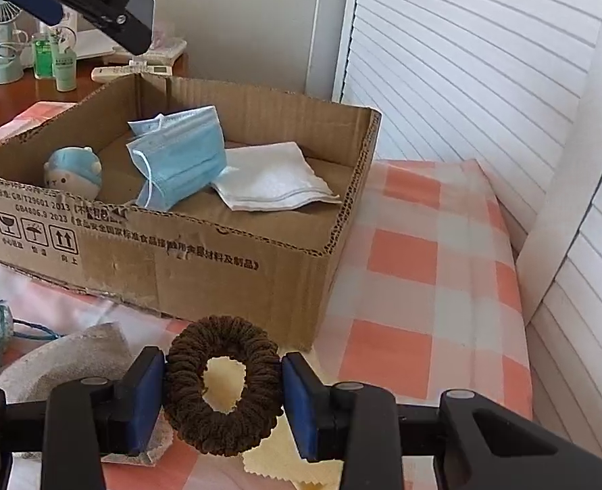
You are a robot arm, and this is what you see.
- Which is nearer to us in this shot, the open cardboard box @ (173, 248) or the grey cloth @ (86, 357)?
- the grey cloth
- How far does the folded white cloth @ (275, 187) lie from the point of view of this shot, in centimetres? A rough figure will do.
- 41 centimetres
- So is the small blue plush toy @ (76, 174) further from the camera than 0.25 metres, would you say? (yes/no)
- yes
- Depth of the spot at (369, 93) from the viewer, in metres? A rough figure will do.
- 0.91 metres
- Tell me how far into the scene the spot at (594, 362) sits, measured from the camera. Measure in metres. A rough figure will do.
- 0.33 metres
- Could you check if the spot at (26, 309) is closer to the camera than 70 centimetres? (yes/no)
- yes
